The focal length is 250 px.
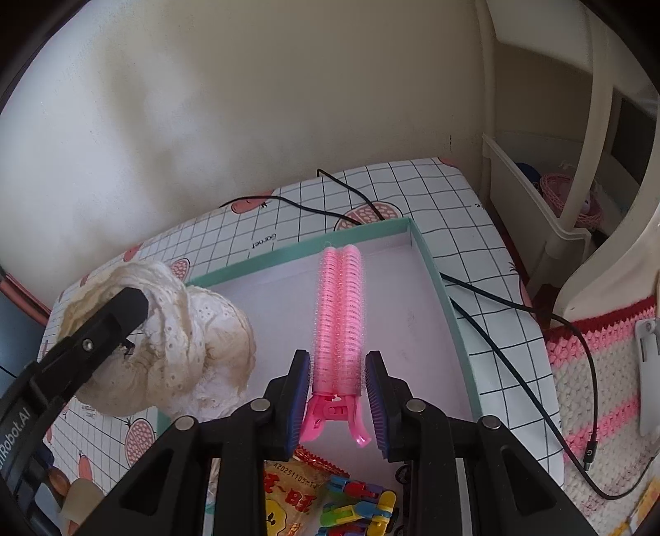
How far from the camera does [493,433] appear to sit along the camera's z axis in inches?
2.19

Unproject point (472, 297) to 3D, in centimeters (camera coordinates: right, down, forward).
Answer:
(10.5, 0.5, 17.4)

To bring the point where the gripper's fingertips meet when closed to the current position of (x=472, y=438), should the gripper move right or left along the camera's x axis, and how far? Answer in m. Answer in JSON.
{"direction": "right", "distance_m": 0.041}

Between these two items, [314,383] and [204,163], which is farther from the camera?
[204,163]

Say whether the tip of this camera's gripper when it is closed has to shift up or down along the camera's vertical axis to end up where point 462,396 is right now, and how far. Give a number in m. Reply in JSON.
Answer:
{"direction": "down", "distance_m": 0.028}

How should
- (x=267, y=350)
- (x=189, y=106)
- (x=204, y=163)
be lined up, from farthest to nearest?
(x=204, y=163), (x=189, y=106), (x=267, y=350)

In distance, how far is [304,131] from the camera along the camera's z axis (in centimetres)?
31.5

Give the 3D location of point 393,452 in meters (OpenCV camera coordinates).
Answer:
(0.017, 0.047, 0.061)

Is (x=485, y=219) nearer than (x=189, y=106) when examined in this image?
Yes

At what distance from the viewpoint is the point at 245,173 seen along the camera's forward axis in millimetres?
368

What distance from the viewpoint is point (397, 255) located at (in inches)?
7.98

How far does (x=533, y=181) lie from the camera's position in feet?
0.84

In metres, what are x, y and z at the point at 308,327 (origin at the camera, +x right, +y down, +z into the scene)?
(-0.020, 0.028, 0.193)

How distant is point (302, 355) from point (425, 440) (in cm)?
6.3

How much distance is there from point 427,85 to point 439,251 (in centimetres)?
25.1

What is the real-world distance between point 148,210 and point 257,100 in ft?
1.07

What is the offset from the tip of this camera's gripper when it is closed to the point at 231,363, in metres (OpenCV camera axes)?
(-0.063, 0.006, 0.009)

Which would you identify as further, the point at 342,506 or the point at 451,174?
the point at 451,174

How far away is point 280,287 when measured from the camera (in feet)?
0.72

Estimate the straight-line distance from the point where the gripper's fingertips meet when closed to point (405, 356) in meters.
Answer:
0.06

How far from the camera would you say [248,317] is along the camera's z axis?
0.700 feet

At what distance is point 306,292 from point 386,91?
290mm

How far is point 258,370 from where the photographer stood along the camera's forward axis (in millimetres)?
185

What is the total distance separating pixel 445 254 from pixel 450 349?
8.9cm

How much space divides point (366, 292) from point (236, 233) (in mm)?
193

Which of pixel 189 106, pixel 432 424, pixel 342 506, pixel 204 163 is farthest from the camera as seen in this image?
pixel 204 163

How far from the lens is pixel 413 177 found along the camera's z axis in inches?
10.42
